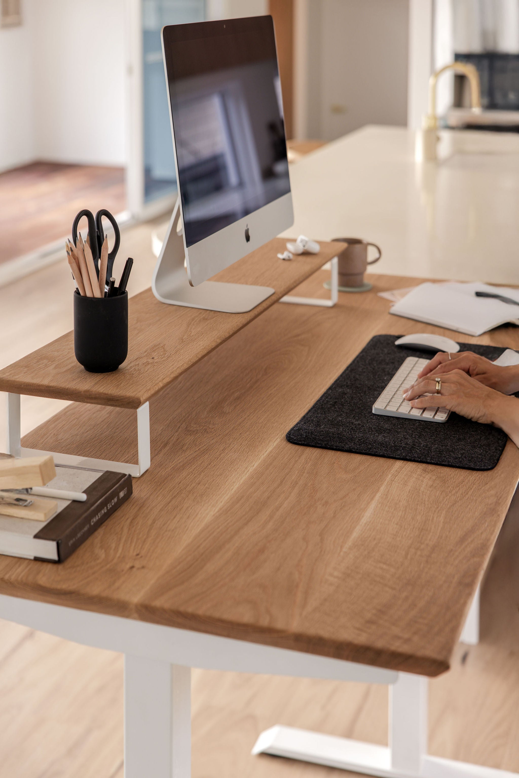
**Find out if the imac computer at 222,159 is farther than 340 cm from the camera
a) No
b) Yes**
a

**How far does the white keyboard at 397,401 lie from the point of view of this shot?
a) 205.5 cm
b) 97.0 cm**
a

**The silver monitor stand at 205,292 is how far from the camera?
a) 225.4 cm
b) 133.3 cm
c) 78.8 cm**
a

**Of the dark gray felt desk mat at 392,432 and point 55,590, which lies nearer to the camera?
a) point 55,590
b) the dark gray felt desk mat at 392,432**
a

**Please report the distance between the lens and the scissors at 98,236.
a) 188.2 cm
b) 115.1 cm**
a

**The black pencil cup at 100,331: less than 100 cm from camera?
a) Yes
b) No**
b

